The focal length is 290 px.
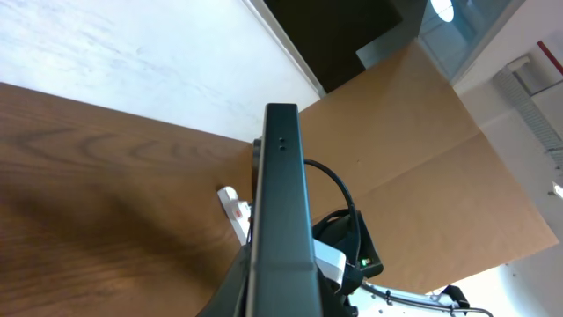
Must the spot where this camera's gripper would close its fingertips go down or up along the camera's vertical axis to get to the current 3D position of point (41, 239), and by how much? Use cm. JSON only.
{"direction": "down", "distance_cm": 7.2}

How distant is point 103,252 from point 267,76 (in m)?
0.577

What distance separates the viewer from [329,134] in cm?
114.8

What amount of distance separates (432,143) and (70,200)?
3.414 feet

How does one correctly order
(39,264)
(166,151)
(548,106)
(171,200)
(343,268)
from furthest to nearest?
(548,106) → (166,151) → (171,200) → (39,264) → (343,268)

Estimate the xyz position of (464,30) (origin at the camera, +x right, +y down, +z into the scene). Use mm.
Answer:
(1942, -1383, 3048)

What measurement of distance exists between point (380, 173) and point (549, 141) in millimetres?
2957

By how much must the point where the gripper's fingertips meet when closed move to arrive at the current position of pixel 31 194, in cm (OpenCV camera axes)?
(-34.2, 1.4, 28.9)

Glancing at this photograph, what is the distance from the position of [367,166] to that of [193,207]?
0.680m

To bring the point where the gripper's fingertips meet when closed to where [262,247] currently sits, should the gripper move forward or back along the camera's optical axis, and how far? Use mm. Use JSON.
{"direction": "back", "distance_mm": 26}

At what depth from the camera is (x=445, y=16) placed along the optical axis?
3.113 meters

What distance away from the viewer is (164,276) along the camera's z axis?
0.505 metres

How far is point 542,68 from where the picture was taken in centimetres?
279.3

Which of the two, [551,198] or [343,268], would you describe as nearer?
[343,268]

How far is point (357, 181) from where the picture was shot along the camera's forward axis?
1.103m

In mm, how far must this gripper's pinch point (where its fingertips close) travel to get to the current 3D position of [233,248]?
687

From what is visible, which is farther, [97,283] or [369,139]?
[369,139]

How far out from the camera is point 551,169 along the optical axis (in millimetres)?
2955

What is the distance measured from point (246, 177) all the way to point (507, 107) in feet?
10.964

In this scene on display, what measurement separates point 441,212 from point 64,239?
1053mm

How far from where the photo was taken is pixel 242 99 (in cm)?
85.9

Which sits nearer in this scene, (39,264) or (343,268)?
(343,268)

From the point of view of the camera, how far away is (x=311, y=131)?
3.846 ft

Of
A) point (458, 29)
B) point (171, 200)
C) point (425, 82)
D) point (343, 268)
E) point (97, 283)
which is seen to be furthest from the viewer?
point (458, 29)

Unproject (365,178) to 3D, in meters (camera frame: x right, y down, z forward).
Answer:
(0.312, 0.074, 1.093)

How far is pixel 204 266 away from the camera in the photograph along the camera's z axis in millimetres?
613

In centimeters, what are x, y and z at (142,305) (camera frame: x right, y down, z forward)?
(-22.1, 22.8, 44.2)
